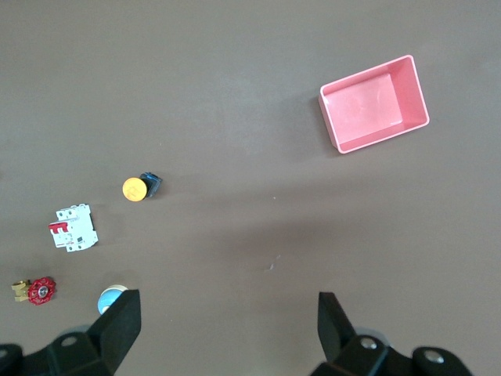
(1) To get the pink box located at (371, 106) out of the picture by the longest sideways route, do I slide it left or right?
Solution: left
(2) The yellow cap located at (135, 188) would end up on which side, left or right, if the picture were turned through 360°?
Solution: left
(3) Say someone nudges the pink box located at (371, 106) straight away from the middle of the picture. Would it slide left or right?
Solution: right
